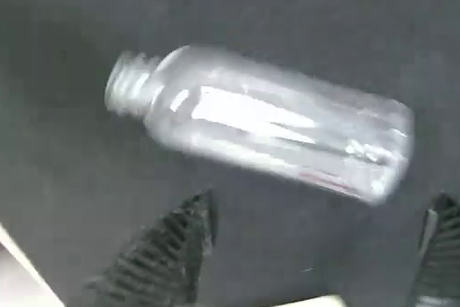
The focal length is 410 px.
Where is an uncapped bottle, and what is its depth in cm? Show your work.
Location: (264, 119)
Edge pixels: (110, 74), (409, 158)
Size in pixels = sqrt((409 - 110)**2 + (158 - 74)**2) = 311 px
True size ~ 13.9 cm
Distance from the camera = focal length * true size / size in pixels = 410 * 13.9 / 311 = 18.3 cm
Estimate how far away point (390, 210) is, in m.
0.202
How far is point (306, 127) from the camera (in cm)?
18.5
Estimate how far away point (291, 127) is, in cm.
18.5
